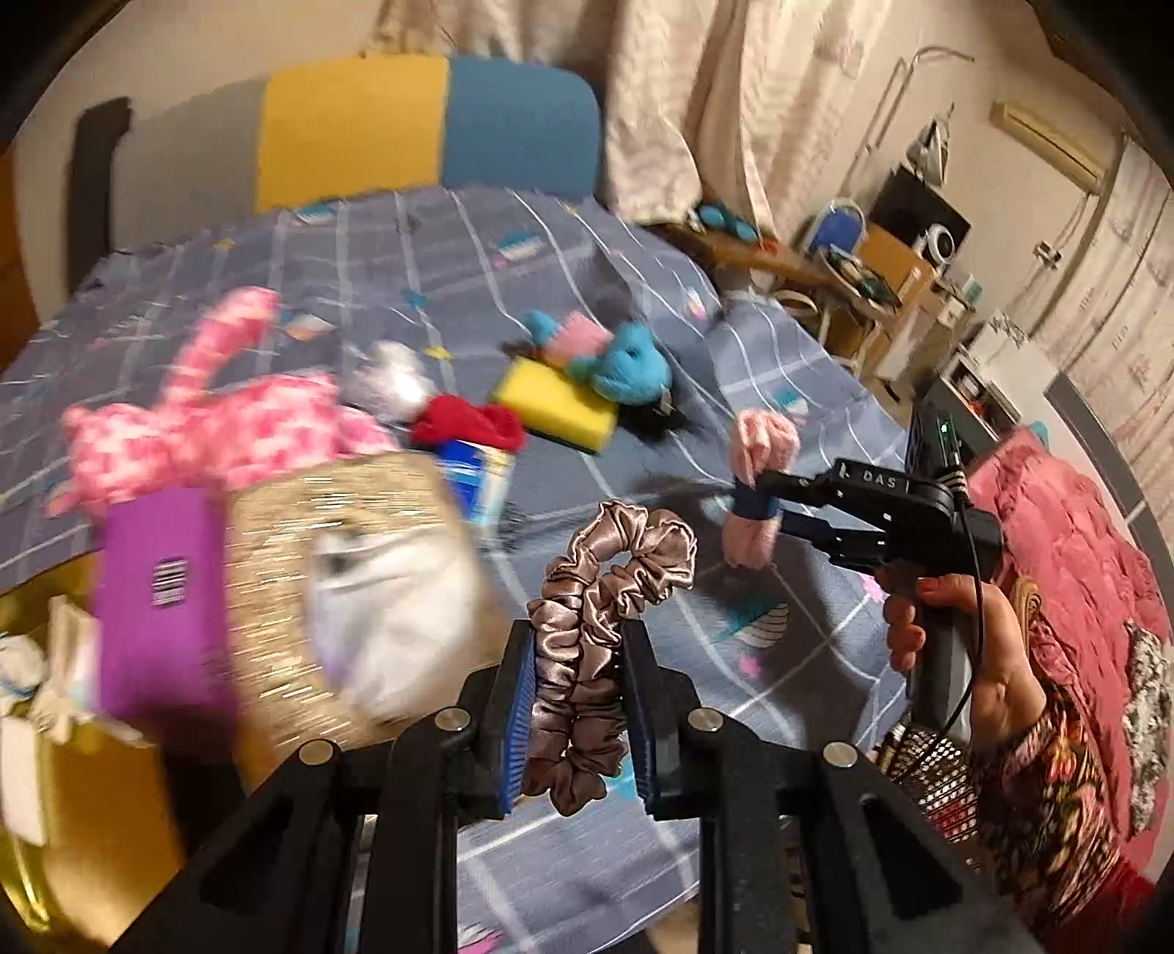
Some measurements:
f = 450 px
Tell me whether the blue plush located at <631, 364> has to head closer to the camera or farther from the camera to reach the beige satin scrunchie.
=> Closer
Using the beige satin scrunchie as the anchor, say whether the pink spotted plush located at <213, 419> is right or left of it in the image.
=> Left
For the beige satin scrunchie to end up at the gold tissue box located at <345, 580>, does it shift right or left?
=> Left
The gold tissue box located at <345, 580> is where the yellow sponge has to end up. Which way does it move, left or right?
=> Left
